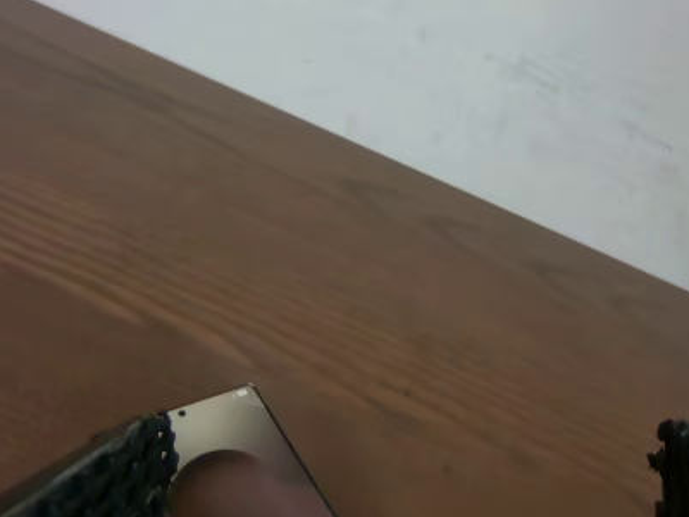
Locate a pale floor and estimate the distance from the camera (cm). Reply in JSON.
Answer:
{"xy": [615, 97], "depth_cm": 52.7}

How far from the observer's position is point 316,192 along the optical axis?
1.642 ft

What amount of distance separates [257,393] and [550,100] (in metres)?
0.420

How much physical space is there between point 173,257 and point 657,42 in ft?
1.546

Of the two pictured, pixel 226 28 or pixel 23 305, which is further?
pixel 226 28

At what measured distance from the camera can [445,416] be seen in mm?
338

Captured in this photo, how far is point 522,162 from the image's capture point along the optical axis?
1.904 feet

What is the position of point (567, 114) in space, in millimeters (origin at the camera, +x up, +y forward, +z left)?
(148, 544, -228)

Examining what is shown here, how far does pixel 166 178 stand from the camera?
17.22 inches

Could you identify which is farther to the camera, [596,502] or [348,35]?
[348,35]

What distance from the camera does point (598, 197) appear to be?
1.919 ft

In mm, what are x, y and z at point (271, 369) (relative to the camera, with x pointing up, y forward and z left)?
(-62, 324, 39)

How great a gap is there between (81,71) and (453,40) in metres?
0.335

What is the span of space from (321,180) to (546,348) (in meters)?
0.248

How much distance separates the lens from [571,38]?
50.8 centimetres

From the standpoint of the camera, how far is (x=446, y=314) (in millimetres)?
422

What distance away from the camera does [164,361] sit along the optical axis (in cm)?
30.5
